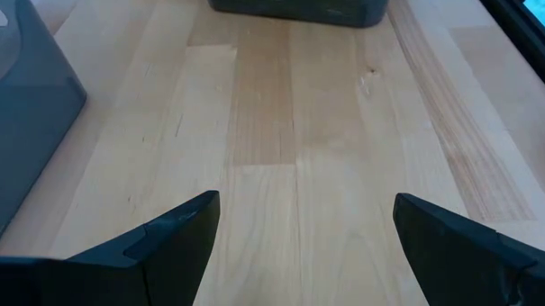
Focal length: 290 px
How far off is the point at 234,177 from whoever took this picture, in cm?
Approximately 18.2 cm
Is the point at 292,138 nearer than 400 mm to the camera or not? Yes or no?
Yes
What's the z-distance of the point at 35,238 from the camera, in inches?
Approximately 6.5 in
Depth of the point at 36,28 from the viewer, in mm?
Approximately 179 mm
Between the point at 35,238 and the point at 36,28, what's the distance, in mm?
Approximately 127 mm
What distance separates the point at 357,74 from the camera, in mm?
Approximately 231 mm
